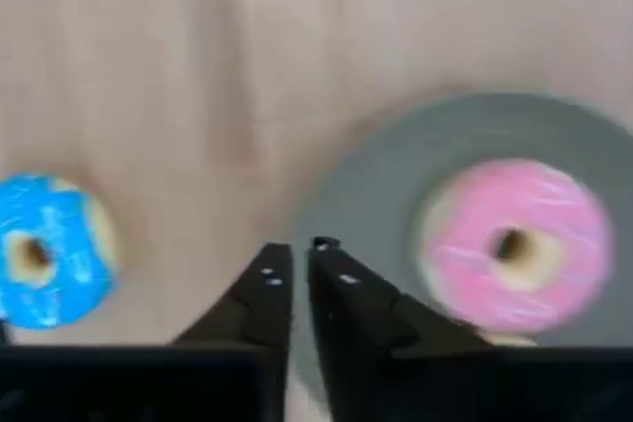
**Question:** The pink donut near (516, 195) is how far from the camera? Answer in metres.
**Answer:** 0.188

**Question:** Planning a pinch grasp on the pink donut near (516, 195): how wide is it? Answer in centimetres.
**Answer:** 8.0

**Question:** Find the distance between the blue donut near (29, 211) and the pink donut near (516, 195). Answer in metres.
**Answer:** 0.224

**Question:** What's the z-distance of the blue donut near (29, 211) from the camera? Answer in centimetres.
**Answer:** 21.5

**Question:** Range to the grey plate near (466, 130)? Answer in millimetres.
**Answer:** 220

